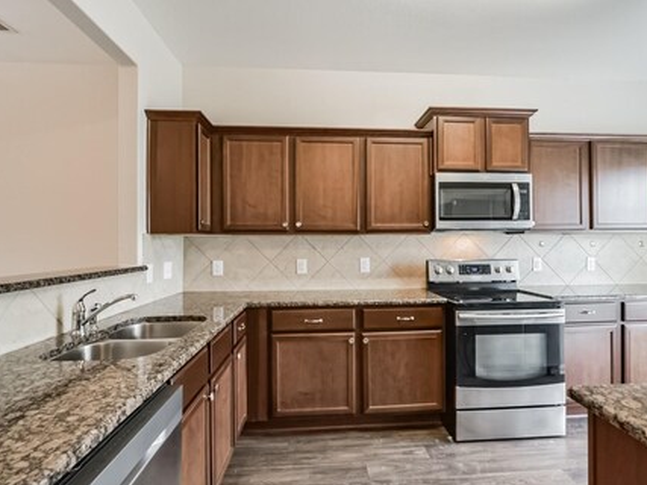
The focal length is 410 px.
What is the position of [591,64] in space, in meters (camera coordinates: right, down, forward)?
(2.24, -1.48, 3.31)

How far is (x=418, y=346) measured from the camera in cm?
289

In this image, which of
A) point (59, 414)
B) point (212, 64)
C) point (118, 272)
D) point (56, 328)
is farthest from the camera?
point (212, 64)

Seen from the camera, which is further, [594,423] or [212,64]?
[212,64]

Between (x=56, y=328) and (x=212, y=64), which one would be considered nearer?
(x=56, y=328)

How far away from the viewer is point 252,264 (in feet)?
11.3

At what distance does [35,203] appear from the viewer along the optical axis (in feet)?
9.99

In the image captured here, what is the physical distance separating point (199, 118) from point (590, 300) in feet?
10.1

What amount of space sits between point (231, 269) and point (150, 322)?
1.20 m

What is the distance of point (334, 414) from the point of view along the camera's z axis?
9.46ft

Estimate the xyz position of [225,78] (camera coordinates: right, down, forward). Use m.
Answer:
(-0.81, -1.37, 3.48)

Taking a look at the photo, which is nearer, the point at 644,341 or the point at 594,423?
the point at 594,423

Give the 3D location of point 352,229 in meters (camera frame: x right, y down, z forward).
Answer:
(0.23, -0.10, 3.12)

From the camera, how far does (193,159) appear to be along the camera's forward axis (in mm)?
2831

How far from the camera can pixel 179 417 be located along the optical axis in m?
1.45

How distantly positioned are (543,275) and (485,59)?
74.0 inches

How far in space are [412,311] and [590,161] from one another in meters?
1.94

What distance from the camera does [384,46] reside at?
3.07 metres

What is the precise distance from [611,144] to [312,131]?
2412 millimetres

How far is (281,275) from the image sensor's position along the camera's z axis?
344 cm

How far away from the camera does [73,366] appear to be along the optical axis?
1.44 m

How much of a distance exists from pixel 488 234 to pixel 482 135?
87 cm

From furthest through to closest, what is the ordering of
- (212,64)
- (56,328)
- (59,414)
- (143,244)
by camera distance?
(212,64), (143,244), (56,328), (59,414)
